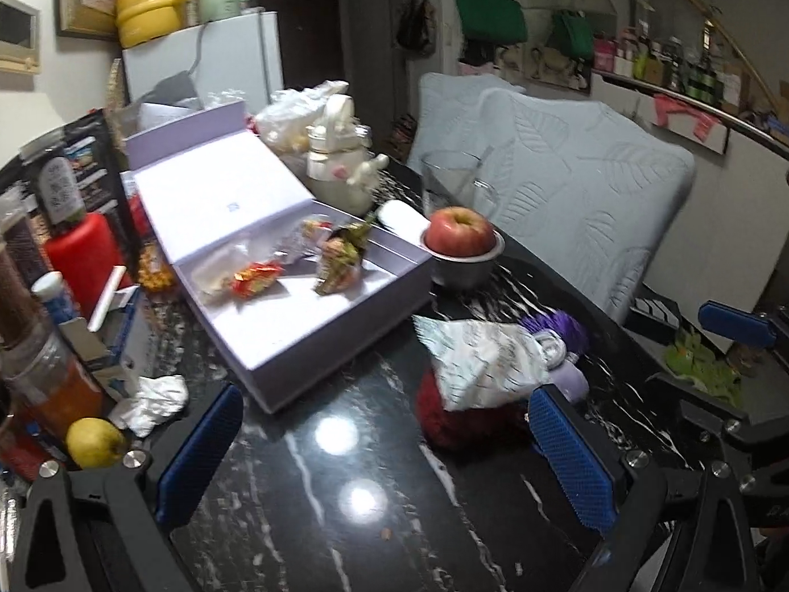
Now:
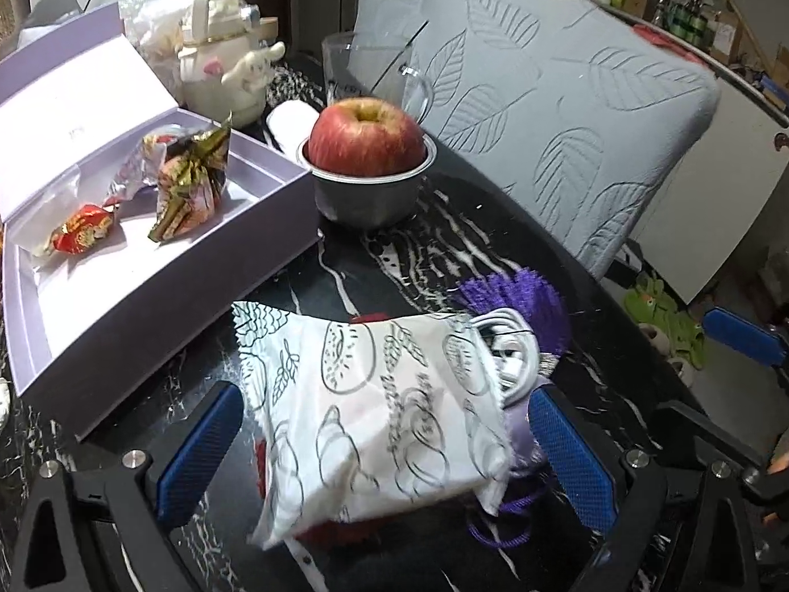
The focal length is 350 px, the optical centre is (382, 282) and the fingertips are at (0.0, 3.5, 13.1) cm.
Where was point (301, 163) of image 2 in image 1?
[424, 248]
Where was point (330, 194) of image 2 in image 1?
[440, 268]
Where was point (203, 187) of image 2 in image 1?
[356, 260]
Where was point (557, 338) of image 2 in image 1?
[579, 347]
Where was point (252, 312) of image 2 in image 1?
[422, 320]
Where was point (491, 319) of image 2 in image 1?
[539, 336]
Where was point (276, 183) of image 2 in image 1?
[407, 261]
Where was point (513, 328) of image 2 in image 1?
[551, 338]
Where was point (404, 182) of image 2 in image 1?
[487, 261]
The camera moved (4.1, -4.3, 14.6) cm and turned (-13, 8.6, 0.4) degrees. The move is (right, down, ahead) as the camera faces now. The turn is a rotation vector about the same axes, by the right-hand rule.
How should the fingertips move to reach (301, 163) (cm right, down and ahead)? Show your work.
Same point in image 1: (424, 248)
Lens distortion: small
With the camera's turn undone = (424, 248) rotated by (13, -8.6, -0.4) degrees = (371, 165)
Shift in x = 371 − 301 = 70 px
Pixels from centre = 371 − 382 = -11 px
Depth = (focal length × move right − pixels from centre × move ahead) ÷ shift = (350 × 4.1 − (-11) × 14.6) ÷ 70 = (1435 − (-160.6)) ÷ 70 = 1595.6 ÷ 70 = 22.8 cm
Right of the camera ≈ -5.5 cm
Down from the camera ≈ -8.3 cm
From the fingertips = (right, down, depth) − fingertips = (-5.5, -8.3, 22.8) − (0.0, 3.5, 13.1) = (-5.5, -11.8, 9.7) cm
If I closed now, would that point be between the fingertips? no
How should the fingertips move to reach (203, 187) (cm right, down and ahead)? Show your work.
Same point in image 1: (356, 260)
Lens distortion: too large to triangulate
Depth by eye ≈ 21.7 cm
Right of the camera ≈ -12.6 cm
Down from the camera ≈ -6.7 cm
From the fingertips = (right, down, depth) − fingertips = (-12.6, -6.7, 21.7) − (0.0, 3.5, 13.1) = (-12.6, -10.2, 8.6) cm
If I closed now, would that point be between the fingertips? no
